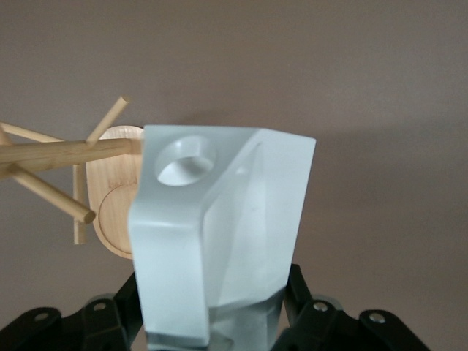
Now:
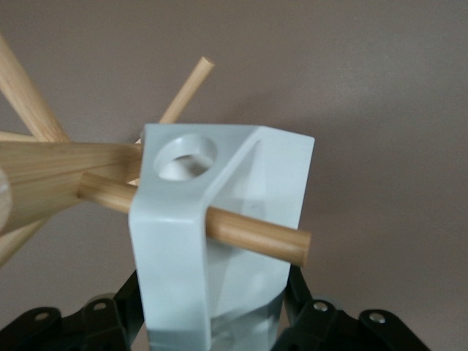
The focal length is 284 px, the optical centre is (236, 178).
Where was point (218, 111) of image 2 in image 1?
[168, 119]
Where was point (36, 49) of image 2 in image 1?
[37, 49]
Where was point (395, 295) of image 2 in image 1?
hidden
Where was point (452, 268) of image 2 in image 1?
[337, 276]
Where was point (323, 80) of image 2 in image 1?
[255, 109]
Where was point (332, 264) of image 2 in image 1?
hidden
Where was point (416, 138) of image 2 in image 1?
[324, 168]
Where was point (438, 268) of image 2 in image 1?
[326, 274]
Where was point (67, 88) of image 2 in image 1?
[56, 82]
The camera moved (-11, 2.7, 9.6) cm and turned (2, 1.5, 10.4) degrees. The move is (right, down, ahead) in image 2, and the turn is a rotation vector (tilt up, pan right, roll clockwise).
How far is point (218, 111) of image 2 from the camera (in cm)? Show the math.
Match in image 1: (168, 119)
Lens distortion: small
Corrected for the turn = (168, 119) rotated by (-2, -1.5, -10.4) degrees = (152, 143)
Shift in x = 152 - 218 = -66 px
Pixels from centre = 152 - 236 = -84 px
Depth = (focal length · move right - pixels from centre · move ahead) / shift = (284 · (-11) - (-84) · 9.6) / (-66) = (-3124 - (-806.4)) / (-66) = -2317.6 / (-66) = 35.1 cm
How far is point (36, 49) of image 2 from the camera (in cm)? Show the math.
Match in image 1: (37, 49)
Lens distortion: small
Corrected for the turn = (37, 49) rotated by (-2, -1.5, -10.4) degrees = (9, 97)
Shift in y = 97 - 49 = 48 px
Pixels from centre = 97 - 178 = -81 px
Depth = (focal length · move down - pixels from centre · move ahead) / shift = (284 · 2.7 - (-81) · 9.6) / 48 = (766.8 - (-777.6)) / 48 = 1544.4 / 48 = 32.2 cm
